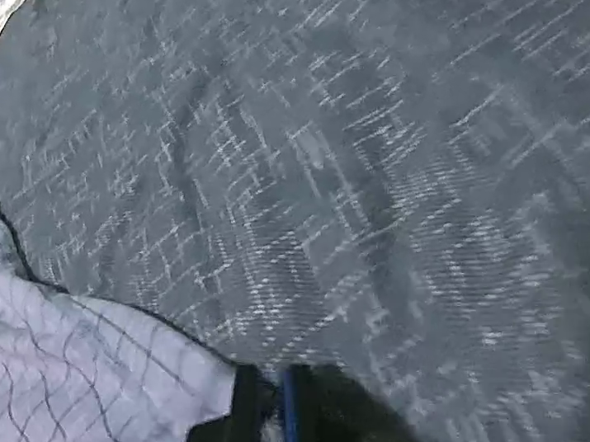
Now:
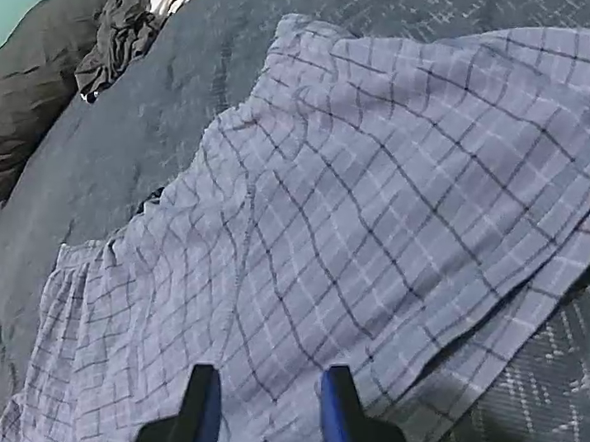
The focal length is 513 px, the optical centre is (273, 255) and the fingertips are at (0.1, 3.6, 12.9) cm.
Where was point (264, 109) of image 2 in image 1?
out of view
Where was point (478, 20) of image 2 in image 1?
[98, 265]
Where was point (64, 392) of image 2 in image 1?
out of view
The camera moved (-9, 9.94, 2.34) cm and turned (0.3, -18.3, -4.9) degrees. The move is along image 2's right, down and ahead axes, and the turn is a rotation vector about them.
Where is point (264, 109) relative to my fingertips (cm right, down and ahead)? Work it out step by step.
Same point in image 1: out of view, so can't triangulate
Estimated depth ≈ 26.7 cm
Right of the camera ≈ -0.5 cm
Down from the camera ≈ -7.9 cm
From the fingertips = (right, down, depth) − fingertips = (-0.5, -7.9, 26.7) − (0.1, 3.6, 12.9) = (-0.6, -11.5, 13.8) cm
Would closing now pinch that exact spot? no
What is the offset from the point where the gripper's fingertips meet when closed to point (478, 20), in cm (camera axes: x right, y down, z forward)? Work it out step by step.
Same point in image 1: (98, 265)
Lens distortion: too large to triangulate
Estimated depth ≈ 18.2 cm
Right of the camera ≈ 8.4 cm
Down from the camera ≈ -9.7 cm
From the fingertips = (right, down, depth) − fingertips = (8.4, -9.7, 18.2) − (0.1, 3.6, 12.9) = (8.3, -13.3, 5.3) cm
Would closing now pinch that exact spot? no
